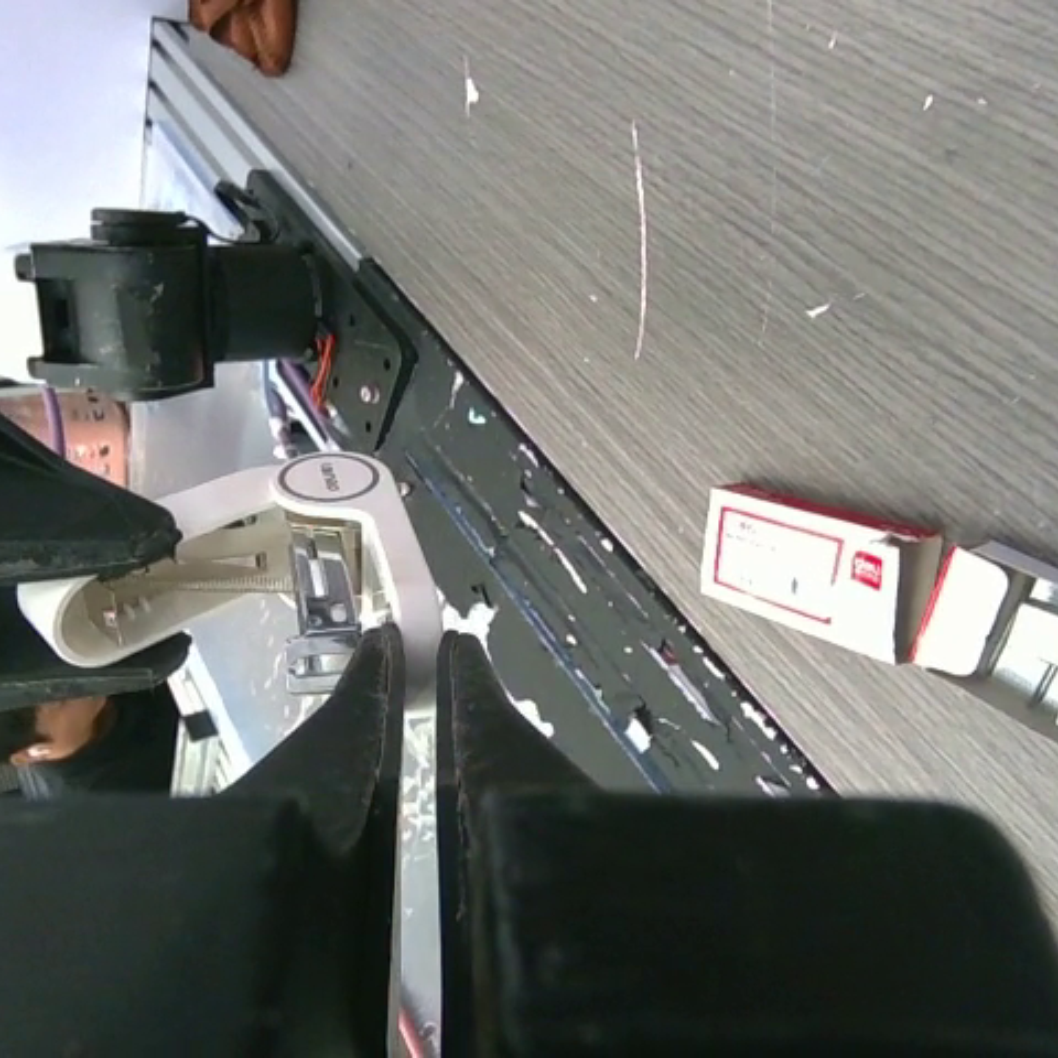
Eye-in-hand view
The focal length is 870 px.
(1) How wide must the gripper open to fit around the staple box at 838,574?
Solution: 0.038 metres.
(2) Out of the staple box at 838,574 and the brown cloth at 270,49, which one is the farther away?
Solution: The brown cloth.
